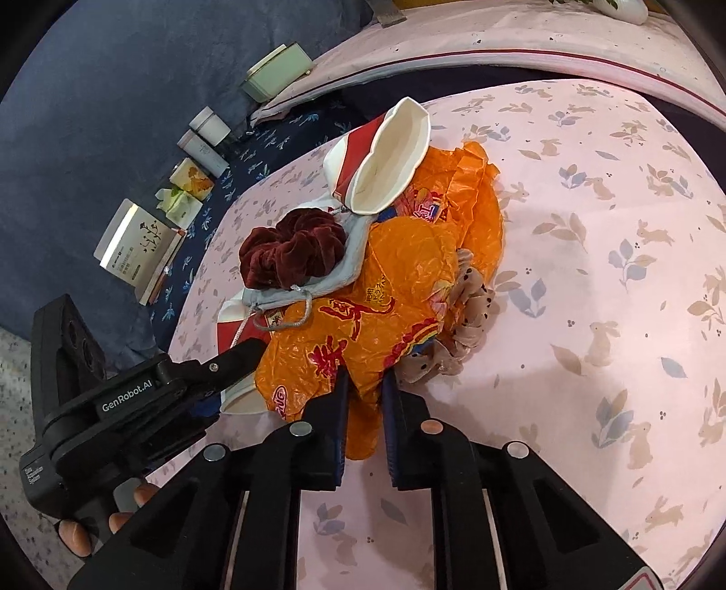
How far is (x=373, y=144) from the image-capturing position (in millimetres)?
155

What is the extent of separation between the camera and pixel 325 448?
73 millimetres

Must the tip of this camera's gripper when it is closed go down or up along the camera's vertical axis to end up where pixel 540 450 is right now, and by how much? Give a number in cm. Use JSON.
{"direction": "down", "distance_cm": 3.0}

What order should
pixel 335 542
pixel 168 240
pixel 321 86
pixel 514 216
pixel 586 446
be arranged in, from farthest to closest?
pixel 168 240, pixel 321 86, pixel 514 216, pixel 335 542, pixel 586 446

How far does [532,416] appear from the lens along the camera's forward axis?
0.349 feet

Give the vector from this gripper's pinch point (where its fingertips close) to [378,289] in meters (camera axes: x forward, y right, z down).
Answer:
(0.004, 0.005, -0.044)

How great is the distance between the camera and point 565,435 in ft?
0.307

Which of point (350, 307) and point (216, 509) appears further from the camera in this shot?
point (350, 307)

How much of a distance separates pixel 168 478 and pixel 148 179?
31.64 inches

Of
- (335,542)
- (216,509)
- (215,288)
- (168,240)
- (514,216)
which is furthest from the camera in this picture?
(168,240)

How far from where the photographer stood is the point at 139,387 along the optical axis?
84mm

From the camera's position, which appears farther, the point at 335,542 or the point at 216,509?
the point at 335,542

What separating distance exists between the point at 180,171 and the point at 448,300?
2.717ft

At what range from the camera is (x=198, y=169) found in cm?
65.5

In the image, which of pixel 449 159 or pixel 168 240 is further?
pixel 168 240

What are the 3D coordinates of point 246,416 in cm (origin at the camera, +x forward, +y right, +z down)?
(20.2, -9.6, 9.0)

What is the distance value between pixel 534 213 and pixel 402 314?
113 millimetres

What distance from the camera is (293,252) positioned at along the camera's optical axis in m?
0.150

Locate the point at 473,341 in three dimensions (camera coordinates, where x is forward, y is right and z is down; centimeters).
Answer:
(13.0, 5.3, 1.8)

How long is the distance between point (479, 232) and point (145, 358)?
37.90 inches

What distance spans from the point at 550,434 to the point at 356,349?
0.099 metres

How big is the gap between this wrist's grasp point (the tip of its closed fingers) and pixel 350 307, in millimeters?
37

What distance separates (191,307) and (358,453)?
364mm

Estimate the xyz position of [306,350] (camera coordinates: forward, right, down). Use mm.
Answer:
(129, -27, 21)

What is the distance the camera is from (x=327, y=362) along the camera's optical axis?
0.396ft

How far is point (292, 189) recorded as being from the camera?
329 millimetres

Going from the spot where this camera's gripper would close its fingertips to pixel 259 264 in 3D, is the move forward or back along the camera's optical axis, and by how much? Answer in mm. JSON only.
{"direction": "forward", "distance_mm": 28}
